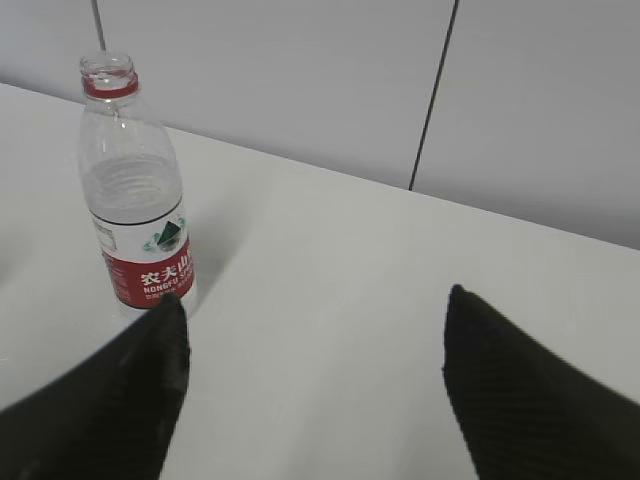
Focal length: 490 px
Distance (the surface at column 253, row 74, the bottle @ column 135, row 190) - 31.3 cm.
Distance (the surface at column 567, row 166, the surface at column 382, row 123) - 20.6 cm.
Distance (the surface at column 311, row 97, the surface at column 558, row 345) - 36.7 cm.
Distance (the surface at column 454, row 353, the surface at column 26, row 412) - 8.4 cm.
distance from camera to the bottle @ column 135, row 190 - 31.9 cm.
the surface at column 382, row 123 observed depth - 57.1 cm.
